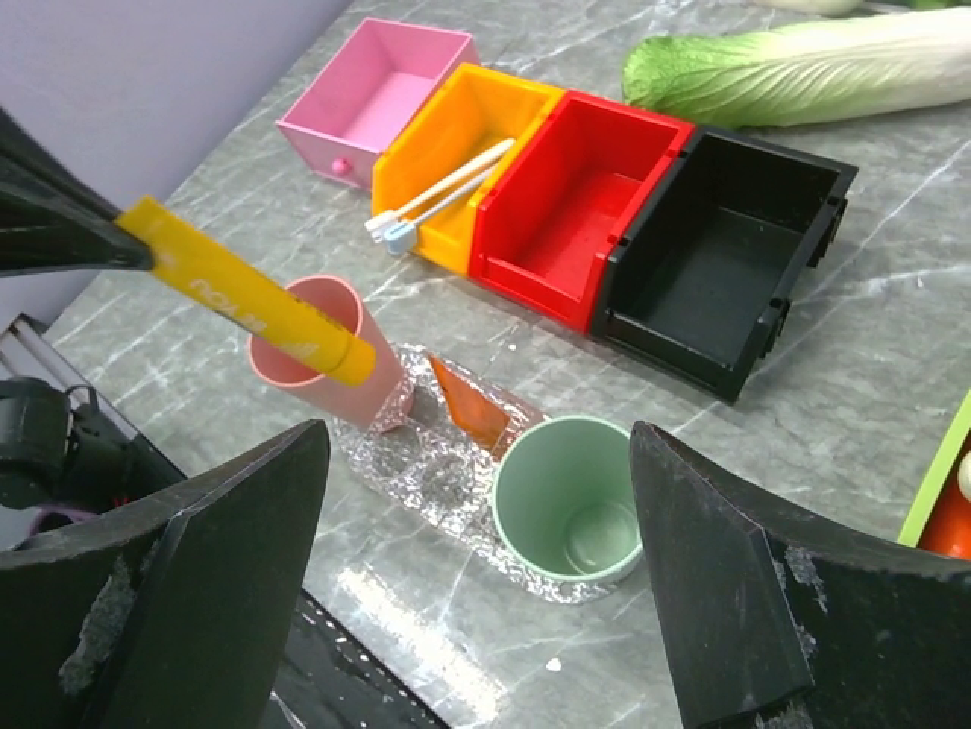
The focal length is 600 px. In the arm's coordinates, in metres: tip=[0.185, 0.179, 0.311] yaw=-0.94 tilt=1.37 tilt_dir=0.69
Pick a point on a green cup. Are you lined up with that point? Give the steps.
Green cup: at (565, 515)
Going straight down, the gripper lands at: (618, 586)
Offset right in the image: about -0.031 m
Offset up in the image: about 0.046 m
Image right, in the arm's axes = (cos(yaw), sin(yaw)) = (cos(-0.94), sin(-0.94)) = (0.590, -0.808)
Image up, in the arm's axes = (-sin(yaw), cos(yaw)) = (0.808, 0.590)
Move = offset right * image right + offset up * image up = -0.031 * (0.590, -0.808) + 0.046 * (0.808, 0.590) = (0.019, 0.052) m
New position = tip + move = (0.185, 0.179) + (0.019, 0.052) = (0.204, 0.231) m
Distance to move = sqrt(0.019^2 + 0.052^2) = 0.055 m
Lined up (within 0.02 m)? 0.055 >= 0.02, so no
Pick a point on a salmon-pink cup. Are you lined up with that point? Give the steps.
Salmon-pink cup: at (358, 406)
Going straight down, the gripper lands at: (618, 586)
Offset right in the image: about -0.172 m
Offset up in the image: about 0.123 m
Image right, in the arm's axes = (cos(yaw), sin(yaw)) = (cos(-0.94), sin(-0.94)) = (0.590, -0.808)
Image up, in the arm's axes = (-sin(yaw), cos(yaw)) = (0.808, 0.590)
Move = offset right * image right + offset up * image up = -0.172 * (0.590, -0.808) + 0.123 * (0.808, 0.590) = (-0.002, 0.212) m
New position = tip + move = (0.185, 0.179) + (-0.002, 0.212) = (0.183, 0.391) m
Distance to move = sqrt((-0.002)^2 + 0.212^2) = 0.212 m
Lined up (within 0.02 m)? 0.212 >= 0.02, so no
